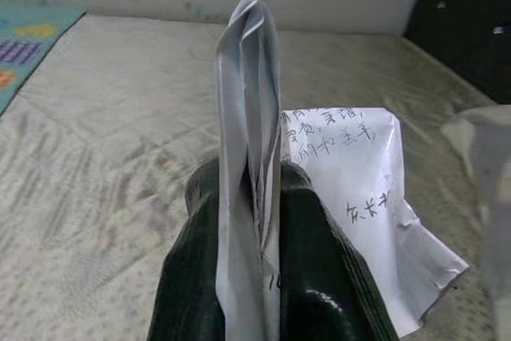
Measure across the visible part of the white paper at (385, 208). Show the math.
Real size ≈ 7.0 cm
Edges: (319, 108), (441, 293)
Apparent size = sqrt((441 - 319)^2 + (293 - 108)^2) = 222 px
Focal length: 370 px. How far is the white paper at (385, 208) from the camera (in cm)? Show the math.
Depth = focal length * real size / apparent size = 370 * 7.0 / 222 = 11.7 cm
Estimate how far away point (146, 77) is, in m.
0.948
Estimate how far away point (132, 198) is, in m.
0.601
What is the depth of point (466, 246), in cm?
59.1
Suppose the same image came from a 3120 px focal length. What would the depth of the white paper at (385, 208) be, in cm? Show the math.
Depth = focal length * real size / apparent size = 3120 * 7.0 / 222 = 98.4 cm
